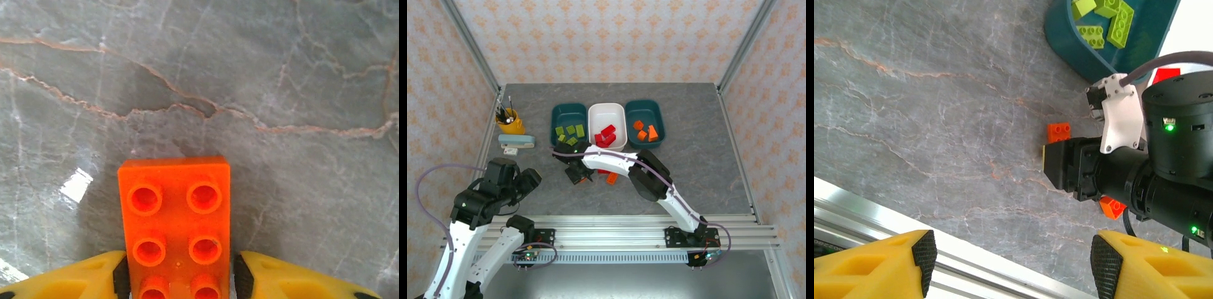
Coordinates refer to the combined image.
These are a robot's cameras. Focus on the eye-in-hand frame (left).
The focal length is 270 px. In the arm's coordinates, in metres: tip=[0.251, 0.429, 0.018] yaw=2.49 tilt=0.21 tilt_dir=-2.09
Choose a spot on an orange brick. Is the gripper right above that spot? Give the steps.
Orange brick: at (174, 219)
Where the gripper would land: (183, 263)
Offset right in the image ≈ -0.003 m
Offset up in the image ≈ 0.022 m
Image right, in the arm's axes = (cos(yaw), sin(yaw)) = (cos(2.49), sin(2.49)) = (-0.795, 0.606)
Image up, in the arm's axes = (-sin(yaw), cos(yaw)) = (-0.606, -0.795)
Move = offset right * image right + offset up * image up = -0.003 * (-0.795, 0.606) + 0.022 * (-0.606, -0.795) = (-0.011, -0.019) m
New position = tip + move = (0.251, 0.429) + (-0.011, -0.019) = (0.240, 0.410) m
Distance to move = sqrt((-0.011)^2 + (-0.019)^2) = 0.022 m
Lined up (within 0.02 m)? 0.022 >= 0.02, so no
